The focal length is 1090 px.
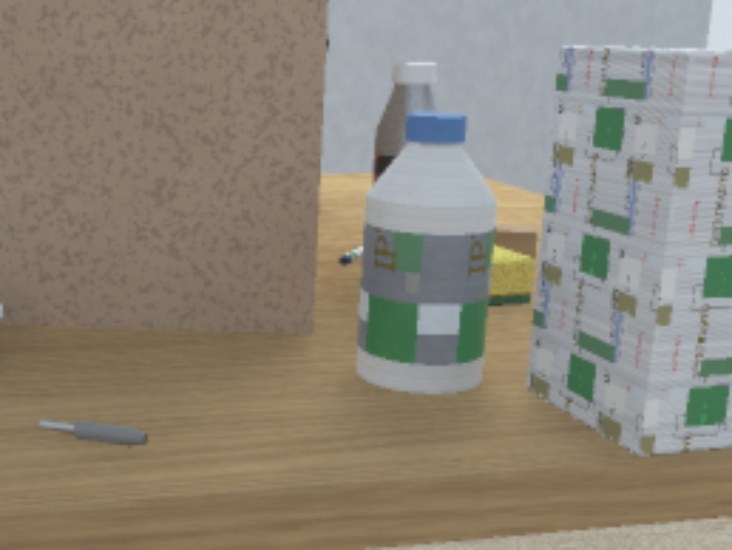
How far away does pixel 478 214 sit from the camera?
55.1 cm

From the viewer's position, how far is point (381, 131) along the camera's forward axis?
2.562 feet

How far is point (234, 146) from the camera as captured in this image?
2.062ft

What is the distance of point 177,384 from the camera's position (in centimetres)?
55.1

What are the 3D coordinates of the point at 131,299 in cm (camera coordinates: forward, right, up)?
(64.3, -14.0, -1.4)

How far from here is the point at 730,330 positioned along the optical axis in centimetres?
50.0

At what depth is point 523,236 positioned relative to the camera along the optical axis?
0.86m

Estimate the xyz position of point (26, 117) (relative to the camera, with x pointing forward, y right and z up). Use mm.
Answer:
(614, -195, 91)

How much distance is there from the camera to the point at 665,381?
493 mm

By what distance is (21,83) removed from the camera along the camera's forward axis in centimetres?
60.9

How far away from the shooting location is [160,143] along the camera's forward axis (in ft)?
2.05

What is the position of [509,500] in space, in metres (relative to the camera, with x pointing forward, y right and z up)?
(0.470, 0.059, -0.095)
